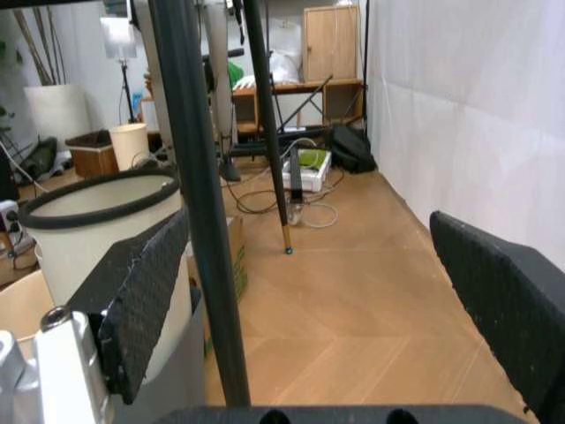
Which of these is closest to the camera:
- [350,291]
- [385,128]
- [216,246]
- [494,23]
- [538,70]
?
[216,246]

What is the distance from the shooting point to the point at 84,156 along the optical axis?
6.896 ft

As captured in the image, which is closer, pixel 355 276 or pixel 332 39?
pixel 355 276

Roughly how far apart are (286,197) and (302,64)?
4.132 feet

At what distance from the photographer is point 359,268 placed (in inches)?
41.67

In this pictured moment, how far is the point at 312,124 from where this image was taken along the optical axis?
2327mm

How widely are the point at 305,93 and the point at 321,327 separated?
170.9 cm

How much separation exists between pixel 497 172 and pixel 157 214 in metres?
0.802

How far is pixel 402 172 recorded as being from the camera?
4.493 feet

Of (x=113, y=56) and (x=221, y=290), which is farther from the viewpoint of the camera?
(x=113, y=56)

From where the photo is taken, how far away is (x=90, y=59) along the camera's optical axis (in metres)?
2.601

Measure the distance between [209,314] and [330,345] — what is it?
503 millimetres

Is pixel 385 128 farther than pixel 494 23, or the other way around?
pixel 385 128

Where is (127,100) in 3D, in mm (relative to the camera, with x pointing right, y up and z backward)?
(-1425, 783, -2648)

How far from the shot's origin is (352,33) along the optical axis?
2138mm

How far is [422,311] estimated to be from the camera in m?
0.867

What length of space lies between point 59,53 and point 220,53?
2.305m

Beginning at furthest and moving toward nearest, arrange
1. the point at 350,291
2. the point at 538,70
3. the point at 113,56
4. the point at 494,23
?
the point at 113,56 > the point at 350,291 > the point at 494,23 > the point at 538,70

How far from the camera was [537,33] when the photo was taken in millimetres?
596

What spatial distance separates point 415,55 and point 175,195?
1115 millimetres

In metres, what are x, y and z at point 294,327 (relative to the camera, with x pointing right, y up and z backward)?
(0.042, -0.258, -0.854)

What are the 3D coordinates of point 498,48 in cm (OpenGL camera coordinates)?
(54.4, 30.6, -70.6)

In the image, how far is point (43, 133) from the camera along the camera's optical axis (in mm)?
2347
